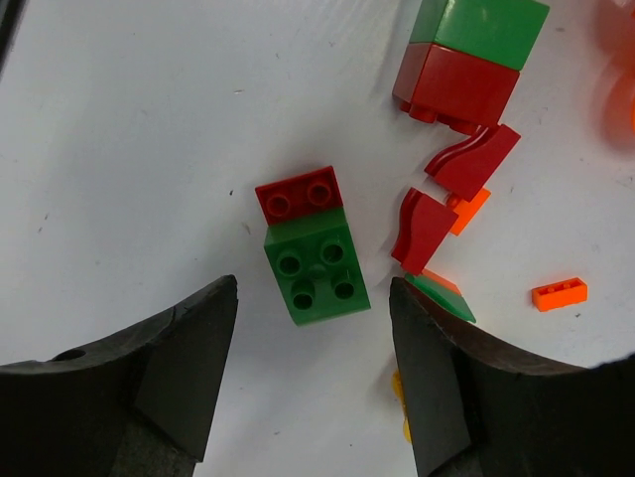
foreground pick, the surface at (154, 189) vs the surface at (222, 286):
the surface at (222, 286)
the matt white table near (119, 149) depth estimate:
0.16 m
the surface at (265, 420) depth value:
0.23 m
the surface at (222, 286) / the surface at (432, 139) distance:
0.10 m
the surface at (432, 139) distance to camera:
0.16 m
